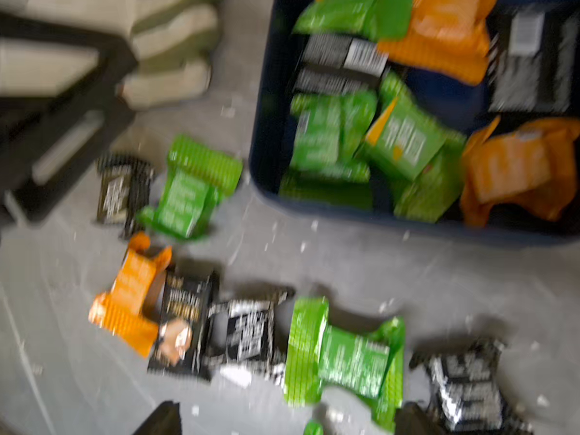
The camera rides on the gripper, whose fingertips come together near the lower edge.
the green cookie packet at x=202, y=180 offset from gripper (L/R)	Left by 2.4 inches
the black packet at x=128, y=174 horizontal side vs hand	Left
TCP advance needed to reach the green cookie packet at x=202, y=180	7.5 inches
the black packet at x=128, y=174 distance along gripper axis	8.0 inches
